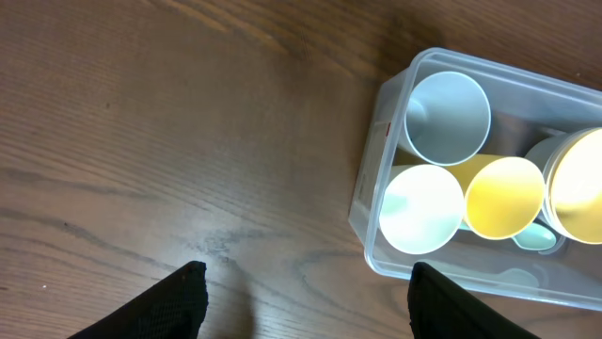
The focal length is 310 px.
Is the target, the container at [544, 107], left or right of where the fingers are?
Confirmed: right.
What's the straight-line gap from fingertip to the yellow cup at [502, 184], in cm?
The yellow cup at [502, 184] is 25.7 cm away.
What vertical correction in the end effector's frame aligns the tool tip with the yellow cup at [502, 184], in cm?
Shift 6.1 cm down.
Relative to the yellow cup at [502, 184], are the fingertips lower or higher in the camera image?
The fingertips are lower in the camera image.
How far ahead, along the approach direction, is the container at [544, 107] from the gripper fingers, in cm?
Close to 22.7 cm.
